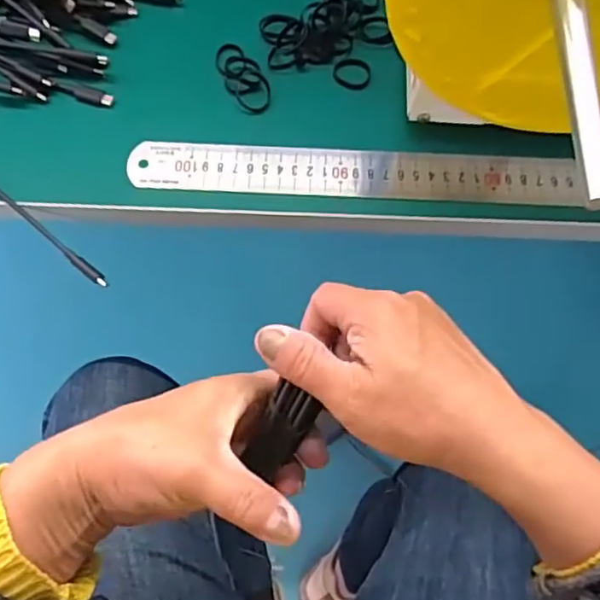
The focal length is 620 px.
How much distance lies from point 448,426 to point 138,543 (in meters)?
0.302

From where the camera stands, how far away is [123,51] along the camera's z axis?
451 mm

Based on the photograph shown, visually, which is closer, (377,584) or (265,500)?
(265,500)

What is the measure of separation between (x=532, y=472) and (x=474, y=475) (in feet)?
0.070

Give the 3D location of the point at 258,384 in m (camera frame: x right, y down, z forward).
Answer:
(-0.020, 0.039, 0.287)

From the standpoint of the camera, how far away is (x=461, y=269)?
4.972 ft

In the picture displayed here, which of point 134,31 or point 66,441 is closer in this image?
point 66,441

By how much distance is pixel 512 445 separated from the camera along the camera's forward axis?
24.3 centimetres

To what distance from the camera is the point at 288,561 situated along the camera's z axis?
3.226 ft

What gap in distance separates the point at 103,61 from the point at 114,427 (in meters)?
0.295

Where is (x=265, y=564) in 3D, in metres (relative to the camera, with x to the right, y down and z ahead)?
(-0.039, 0.301, 0.700)

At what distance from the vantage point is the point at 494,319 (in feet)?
4.961

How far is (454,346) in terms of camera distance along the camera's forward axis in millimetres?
263

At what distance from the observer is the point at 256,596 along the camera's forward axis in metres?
0.636

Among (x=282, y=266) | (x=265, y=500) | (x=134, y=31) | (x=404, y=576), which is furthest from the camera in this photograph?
(x=282, y=266)

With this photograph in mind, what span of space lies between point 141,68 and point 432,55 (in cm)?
23.6

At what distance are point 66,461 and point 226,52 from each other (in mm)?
321

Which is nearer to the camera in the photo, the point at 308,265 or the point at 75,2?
the point at 75,2

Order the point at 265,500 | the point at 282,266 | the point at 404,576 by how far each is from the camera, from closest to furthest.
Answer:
the point at 265,500 → the point at 404,576 → the point at 282,266

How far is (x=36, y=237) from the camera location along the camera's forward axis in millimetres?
1258

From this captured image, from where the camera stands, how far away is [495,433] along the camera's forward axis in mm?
244

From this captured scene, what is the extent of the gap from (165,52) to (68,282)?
100.6 cm

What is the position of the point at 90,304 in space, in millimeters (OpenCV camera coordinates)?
(-479, 10, 1390)
